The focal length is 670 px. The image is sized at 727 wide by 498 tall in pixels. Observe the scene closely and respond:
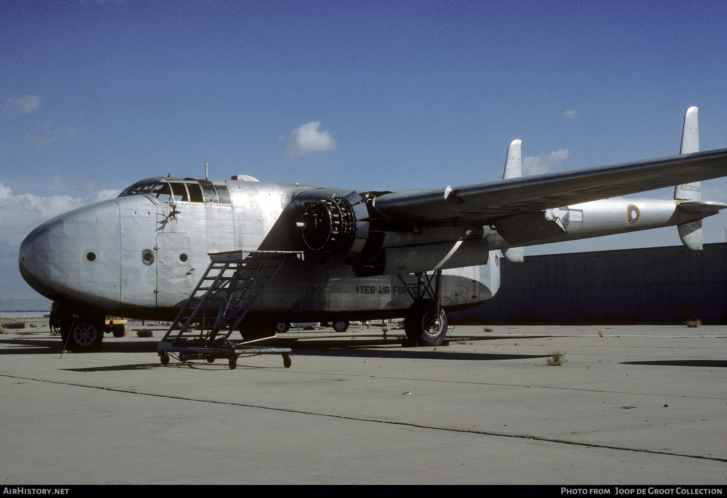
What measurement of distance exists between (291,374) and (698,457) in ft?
24.9

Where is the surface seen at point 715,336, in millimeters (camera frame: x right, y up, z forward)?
(12555, -3110, 23797)

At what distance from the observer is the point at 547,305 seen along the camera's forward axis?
52.9 meters

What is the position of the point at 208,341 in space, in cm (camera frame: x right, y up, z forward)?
(-315, -189, 1360)

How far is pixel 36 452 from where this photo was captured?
5.21 m

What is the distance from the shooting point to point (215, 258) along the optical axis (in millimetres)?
14383

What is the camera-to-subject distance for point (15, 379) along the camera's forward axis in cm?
1073

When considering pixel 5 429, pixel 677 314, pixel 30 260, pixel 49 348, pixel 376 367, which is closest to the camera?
pixel 5 429

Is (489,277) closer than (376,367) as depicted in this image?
No

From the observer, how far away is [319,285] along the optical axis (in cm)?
1898

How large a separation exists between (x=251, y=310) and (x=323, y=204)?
12.5ft

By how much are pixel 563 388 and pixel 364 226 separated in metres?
8.47

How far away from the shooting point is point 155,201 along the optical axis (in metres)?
17.0

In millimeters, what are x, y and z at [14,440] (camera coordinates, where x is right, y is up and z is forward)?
(-2995, -1639, 5727)

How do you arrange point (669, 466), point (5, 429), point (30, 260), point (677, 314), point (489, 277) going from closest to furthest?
point (669, 466)
point (5, 429)
point (30, 260)
point (489, 277)
point (677, 314)

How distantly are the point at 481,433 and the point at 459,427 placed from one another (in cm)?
37

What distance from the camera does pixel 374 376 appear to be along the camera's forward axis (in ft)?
35.9

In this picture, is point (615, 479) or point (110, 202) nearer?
point (615, 479)

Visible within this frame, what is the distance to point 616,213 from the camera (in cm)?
2064

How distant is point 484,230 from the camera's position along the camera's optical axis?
19.1 meters

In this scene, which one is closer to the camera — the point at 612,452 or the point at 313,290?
the point at 612,452

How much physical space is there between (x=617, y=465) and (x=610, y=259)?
48513 mm

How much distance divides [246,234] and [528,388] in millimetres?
10587
